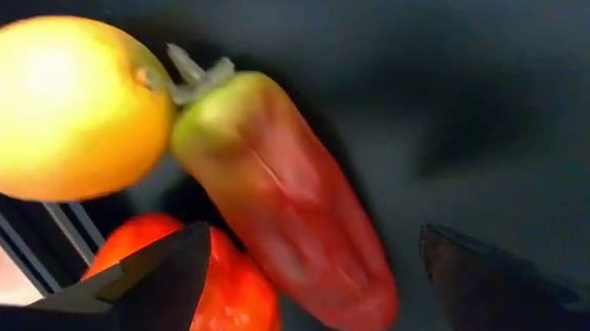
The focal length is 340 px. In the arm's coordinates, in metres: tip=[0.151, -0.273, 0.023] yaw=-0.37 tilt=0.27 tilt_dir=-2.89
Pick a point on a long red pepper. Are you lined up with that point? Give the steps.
Long red pepper: at (282, 202)
Spot straight below the gripper: (323, 222)
Gap right in the image ≈ -0.014 m
Gap up in the image ≈ 0.009 m
Image right, in the arm's axes = (cos(yaw), sin(yaw)) = (cos(-0.37), sin(-0.37)) = (0.932, -0.362)
Image up, in the arm's axes = (-sin(yaw), cos(yaw)) = (0.362, 0.932)
Move = gap right × image right + gap up × image up = -0.014 × (0.932, -0.362) + 0.009 × (0.362, 0.932) = (-0.010, 0.013) m
Goal = tip + move = (0.151, -0.273) + (-0.010, 0.013) = (0.141, -0.260) m
Length of the move = √((-0.010)² + 0.013²) = 0.016 m
Lined up (within 0.02 m)? 0.016 < 0.02, so yes
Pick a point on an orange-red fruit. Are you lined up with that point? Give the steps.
Orange-red fruit: at (231, 295)
Spot straight below the gripper: (323, 222)
Gap right in the image ≈ -0.032 m
Gap up in the image ≈ -0.031 m
Image right, in the arm's axes = (cos(yaw), sin(yaw)) = (cos(-0.37), sin(-0.37)) = (0.932, -0.362)
Image up, in the arm's axes = (-sin(yaw), cos(yaw)) = (0.362, 0.932)
Move = gap right × image right + gap up × image up = -0.032 × (0.932, -0.362) + (-0.031) × (0.362, 0.932) = (-0.041, -0.017) m
Goal = tip + move = (0.151, -0.273) + (-0.041, -0.017) = (0.110, -0.290) m
Length of the move = √((-0.041)² + (-0.017)²) = 0.044 m
Lined up (within 0.02 m)? 0.044 ≥ 0.02, so no
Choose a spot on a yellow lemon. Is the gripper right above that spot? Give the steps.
Yellow lemon: at (59, 104)
Spot straight below the gripper: (323, 222)
Gap right in the image ≈ -0.073 m
Gap up in the image ≈ 0.044 m
Image right, in the arm's axes = (cos(yaw), sin(yaw)) = (cos(-0.37), sin(-0.37)) = (0.932, -0.362)
Image up, in the arm's axes = (-sin(yaw), cos(yaw)) = (0.362, 0.932)
Move = gap right × image right + gap up × image up = -0.073 × (0.932, -0.362) + 0.044 × (0.362, 0.932) = (-0.052, 0.067) m
Goal = tip + move = (0.151, -0.273) + (-0.052, 0.067) = (0.099, -0.206) m
Length of the move = √((-0.052)² + 0.067²) = 0.085 m
Lined up (within 0.02 m)? 0.085 ≥ 0.02, so no
